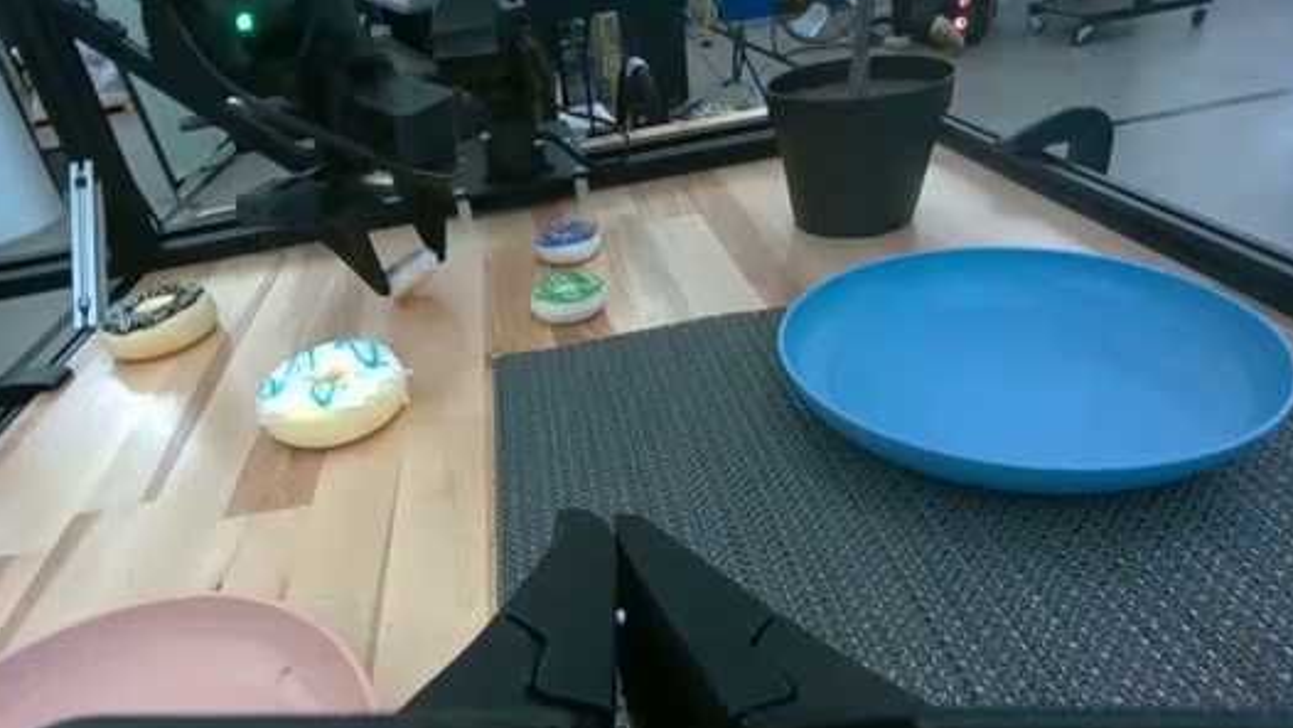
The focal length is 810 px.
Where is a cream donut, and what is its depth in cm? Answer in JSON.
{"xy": [330, 392], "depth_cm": 42.7}
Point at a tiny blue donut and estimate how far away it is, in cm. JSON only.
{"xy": [566, 239], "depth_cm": 58.8}
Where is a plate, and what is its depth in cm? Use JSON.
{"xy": [195, 655], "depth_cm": 30.3}
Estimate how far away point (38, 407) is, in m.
0.546
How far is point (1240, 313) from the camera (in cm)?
34.8
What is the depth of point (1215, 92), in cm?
283.2
